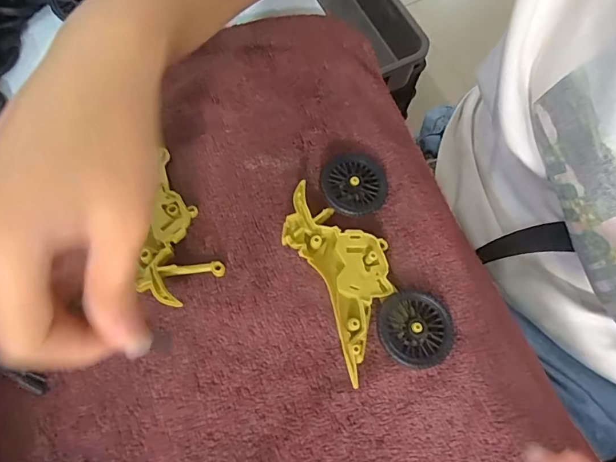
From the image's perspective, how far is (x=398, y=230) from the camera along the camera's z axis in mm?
245

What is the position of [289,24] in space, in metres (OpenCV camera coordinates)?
(-0.013, -0.141, 0.290)

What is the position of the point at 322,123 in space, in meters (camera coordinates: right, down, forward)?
(0.008, -0.067, 0.268)

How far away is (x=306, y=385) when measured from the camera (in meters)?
0.219

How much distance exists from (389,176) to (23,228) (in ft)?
0.625

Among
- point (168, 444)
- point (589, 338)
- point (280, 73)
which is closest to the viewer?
point (168, 444)

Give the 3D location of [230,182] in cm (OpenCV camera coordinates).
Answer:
(-4.7, -2.9, 25.6)

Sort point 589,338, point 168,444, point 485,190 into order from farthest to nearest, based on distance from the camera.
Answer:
1. point 485,190
2. point 589,338
3. point 168,444

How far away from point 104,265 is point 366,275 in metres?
0.132

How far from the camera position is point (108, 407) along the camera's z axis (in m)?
0.214

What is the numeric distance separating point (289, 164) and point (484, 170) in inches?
7.52

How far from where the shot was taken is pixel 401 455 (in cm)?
20.9

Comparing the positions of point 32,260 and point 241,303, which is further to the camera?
point 241,303

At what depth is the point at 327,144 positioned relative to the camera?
0.866ft

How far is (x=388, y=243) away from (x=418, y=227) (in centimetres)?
2.0

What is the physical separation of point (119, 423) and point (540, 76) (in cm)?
30.1

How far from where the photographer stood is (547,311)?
0.321m

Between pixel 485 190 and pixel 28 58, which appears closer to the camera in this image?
pixel 28 58

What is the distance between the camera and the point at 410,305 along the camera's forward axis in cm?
22.8

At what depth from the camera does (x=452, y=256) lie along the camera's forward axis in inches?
9.54

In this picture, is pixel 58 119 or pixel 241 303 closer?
pixel 58 119

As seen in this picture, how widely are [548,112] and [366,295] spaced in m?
0.153

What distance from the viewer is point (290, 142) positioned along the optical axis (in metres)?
0.264
